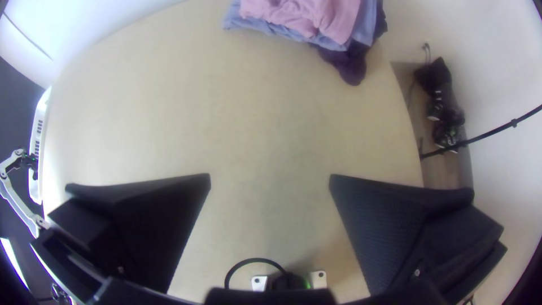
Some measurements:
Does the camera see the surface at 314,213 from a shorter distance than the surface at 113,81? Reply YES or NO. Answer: YES
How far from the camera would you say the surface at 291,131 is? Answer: 30.3 centimetres
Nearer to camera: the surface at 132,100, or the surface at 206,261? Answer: the surface at 206,261
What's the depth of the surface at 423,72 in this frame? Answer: 115.4 centimetres
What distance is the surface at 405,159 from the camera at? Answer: 27.4 centimetres
